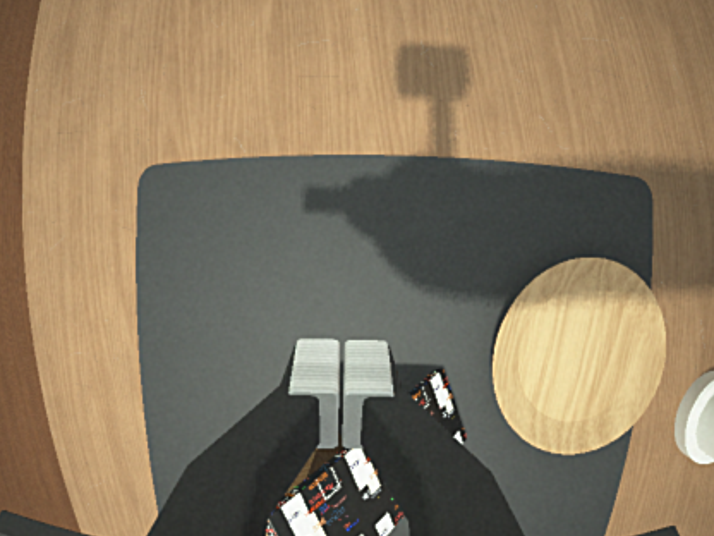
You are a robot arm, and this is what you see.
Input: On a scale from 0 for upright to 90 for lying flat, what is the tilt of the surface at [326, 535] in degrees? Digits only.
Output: 35
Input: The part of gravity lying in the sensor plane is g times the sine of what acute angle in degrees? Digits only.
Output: 4
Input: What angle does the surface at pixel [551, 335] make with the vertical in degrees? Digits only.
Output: 90
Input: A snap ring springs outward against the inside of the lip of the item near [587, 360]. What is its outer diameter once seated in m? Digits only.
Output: 0.158
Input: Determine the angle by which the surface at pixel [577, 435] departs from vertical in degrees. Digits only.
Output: 61
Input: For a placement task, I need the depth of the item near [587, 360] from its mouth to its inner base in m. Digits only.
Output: 0.013
